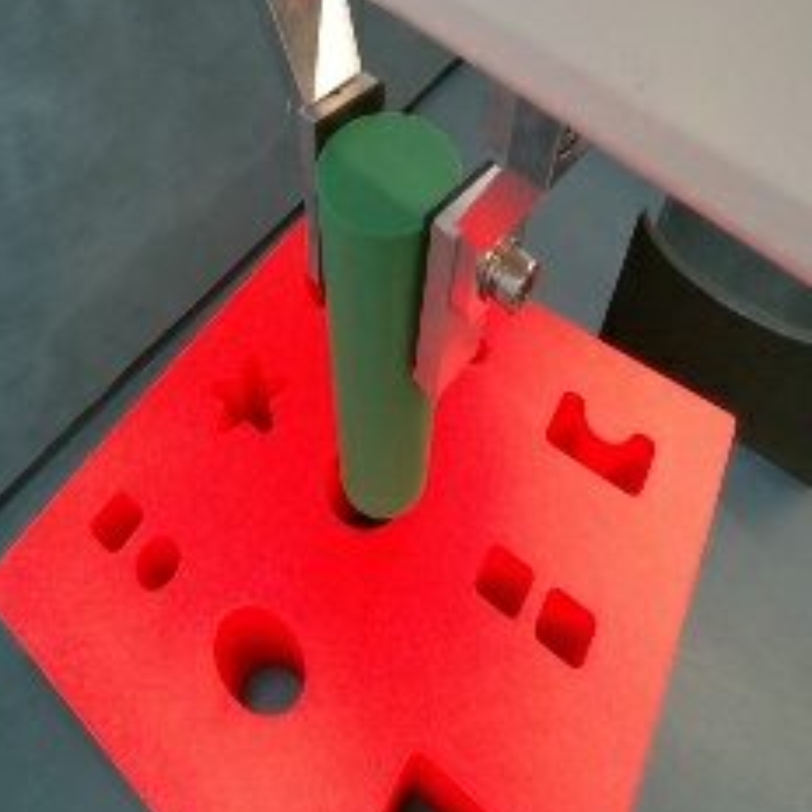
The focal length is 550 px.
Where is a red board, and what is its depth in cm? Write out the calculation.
Location: (495, 652)
Edges: (67, 483), (665, 680)
Size in pixels = √((665 - 67)² + (680 - 483)²) = 630 px
True size ≈ 24.2 cm
Distance from the camera = focal length · true size / size in pixels = 550 · 24.2 / 630 = 21.1 cm
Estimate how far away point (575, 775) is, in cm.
17.6
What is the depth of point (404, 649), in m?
0.197
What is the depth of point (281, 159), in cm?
38.2
